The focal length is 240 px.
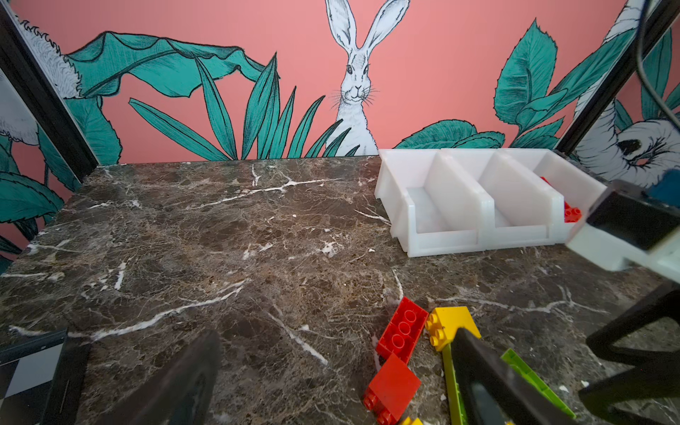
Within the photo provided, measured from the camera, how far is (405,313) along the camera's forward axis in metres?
0.266

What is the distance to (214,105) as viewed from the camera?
45.9 centimetres

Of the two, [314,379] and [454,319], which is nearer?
[314,379]

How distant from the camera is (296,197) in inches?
16.95

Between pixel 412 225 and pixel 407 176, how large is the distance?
0.166 metres

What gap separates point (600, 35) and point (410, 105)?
0.451 meters

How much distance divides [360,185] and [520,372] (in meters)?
0.333

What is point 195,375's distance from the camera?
7.9 centimetres

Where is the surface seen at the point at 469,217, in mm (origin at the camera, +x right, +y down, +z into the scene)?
(200, 16, 353)

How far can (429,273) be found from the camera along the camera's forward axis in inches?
13.25

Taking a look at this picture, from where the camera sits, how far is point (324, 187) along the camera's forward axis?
45.8 centimetres

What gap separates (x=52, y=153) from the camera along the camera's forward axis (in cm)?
41.3

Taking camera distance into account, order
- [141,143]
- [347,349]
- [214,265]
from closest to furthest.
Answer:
[347,349], [214,265], [141,143]

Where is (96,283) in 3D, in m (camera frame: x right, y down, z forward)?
(-0.285, 0.088, 0.286)

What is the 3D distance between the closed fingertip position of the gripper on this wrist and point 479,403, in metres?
0.053

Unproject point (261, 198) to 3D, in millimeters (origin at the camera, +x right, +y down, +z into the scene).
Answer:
(-128, -12, 420)

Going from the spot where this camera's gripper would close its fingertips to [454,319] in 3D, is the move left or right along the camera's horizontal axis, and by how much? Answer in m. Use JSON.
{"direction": "right", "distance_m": 0.131}

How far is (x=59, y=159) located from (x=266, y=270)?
44.2 centimetres

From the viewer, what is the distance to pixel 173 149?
0.491 meters

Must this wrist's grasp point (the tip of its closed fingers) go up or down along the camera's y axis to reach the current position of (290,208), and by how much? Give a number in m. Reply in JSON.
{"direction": "up", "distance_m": 0.046}

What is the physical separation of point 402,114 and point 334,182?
235 millimetres

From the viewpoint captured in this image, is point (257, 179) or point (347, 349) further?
point (257, 179)

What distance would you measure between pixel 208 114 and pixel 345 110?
0.277 m

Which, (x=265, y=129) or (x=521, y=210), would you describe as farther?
(x=265, y=129)

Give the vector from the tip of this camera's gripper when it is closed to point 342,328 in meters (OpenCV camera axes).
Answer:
(0.010, 0.081, 0.178)

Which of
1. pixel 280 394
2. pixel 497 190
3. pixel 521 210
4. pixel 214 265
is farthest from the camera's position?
pixel 497 190

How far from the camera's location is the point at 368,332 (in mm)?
273
